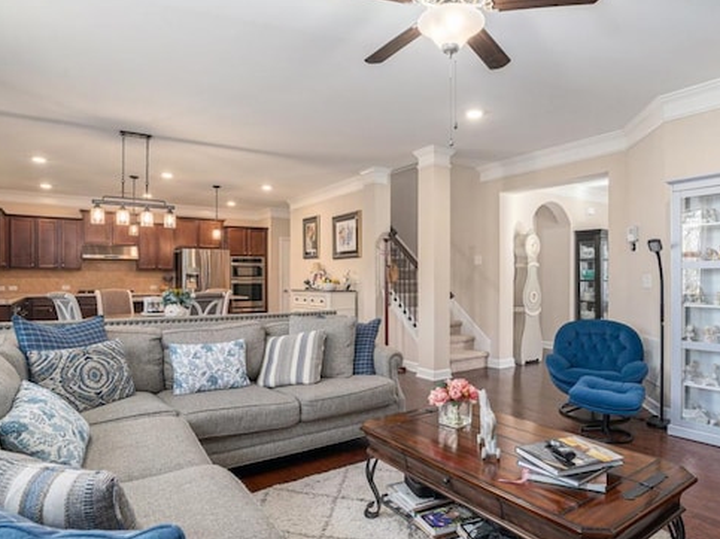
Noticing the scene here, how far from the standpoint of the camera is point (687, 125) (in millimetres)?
3569

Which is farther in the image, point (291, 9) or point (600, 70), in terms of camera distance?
point (600, 70)

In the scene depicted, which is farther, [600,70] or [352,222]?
[352,222]

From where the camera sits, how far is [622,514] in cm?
143

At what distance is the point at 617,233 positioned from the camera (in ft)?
15.2

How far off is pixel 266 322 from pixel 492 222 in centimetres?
360

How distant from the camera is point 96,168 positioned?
6.52 m

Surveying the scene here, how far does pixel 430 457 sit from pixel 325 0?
2.38 metres

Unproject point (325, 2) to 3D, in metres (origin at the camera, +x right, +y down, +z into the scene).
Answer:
(-0.18, -1.45, 2.53)

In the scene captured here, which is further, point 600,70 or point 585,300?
point 585,300

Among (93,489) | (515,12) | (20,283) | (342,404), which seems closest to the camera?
(93,489)

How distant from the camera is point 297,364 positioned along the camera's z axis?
3376 millimetres

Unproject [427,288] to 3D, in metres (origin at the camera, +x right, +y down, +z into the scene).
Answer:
(0.82, 0.23, 5.46)

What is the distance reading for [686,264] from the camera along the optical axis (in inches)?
136

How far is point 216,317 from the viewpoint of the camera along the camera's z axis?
3.94m

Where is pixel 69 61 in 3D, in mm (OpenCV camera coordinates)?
(-1974, -1423, 3348)

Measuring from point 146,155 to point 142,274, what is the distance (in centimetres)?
426

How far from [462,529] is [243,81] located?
3.30 metres

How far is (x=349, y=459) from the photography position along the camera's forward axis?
10.4 ft

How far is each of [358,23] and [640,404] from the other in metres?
3.22

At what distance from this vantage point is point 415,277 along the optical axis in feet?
23.6

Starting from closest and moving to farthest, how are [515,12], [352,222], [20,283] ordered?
[515,12], [352,222], [20,283]

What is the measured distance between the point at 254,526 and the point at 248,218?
31.3 feet
